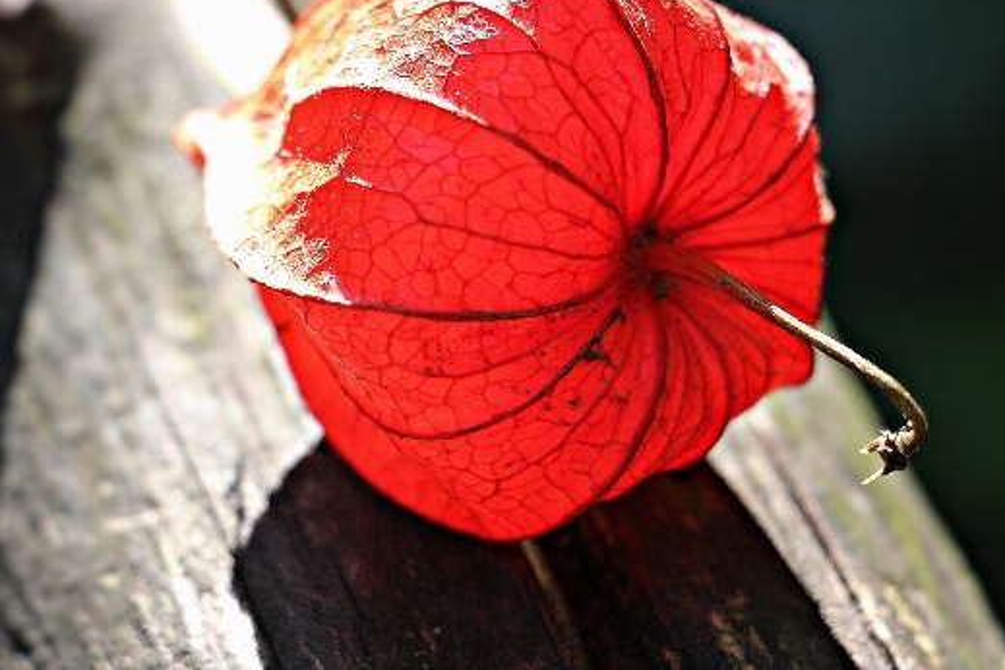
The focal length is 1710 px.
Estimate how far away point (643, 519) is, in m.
0.146
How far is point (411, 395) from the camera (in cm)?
13.0
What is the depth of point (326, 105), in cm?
13.2
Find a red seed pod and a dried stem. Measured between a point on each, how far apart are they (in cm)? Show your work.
Red seed pod: pixel (523, 219), depth: about 12.6 cm
Dried stem: pixel (822, 341), depth: about 12.6 cm
Difference in the image plane: about 2.4 cm
Depth difference = 12.6 - 12.6 = 0.0 cm
Total distance = sqrt(difference in the image plane^2 + depth difference^2) = sqrt(2.4^2 + 0.0^2) = 2.4 cm
